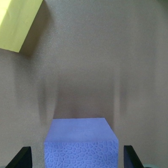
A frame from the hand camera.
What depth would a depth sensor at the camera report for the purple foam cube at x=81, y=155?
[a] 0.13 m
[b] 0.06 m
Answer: [a]
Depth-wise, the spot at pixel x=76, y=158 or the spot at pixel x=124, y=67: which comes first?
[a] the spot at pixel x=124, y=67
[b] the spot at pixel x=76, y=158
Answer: [b]
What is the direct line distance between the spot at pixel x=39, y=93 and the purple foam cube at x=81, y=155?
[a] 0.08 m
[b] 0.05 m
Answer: [a]
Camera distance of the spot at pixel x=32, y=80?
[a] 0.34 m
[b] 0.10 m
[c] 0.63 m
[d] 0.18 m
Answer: [d]
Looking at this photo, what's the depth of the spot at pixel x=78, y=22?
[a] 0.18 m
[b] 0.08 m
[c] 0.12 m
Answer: [a]
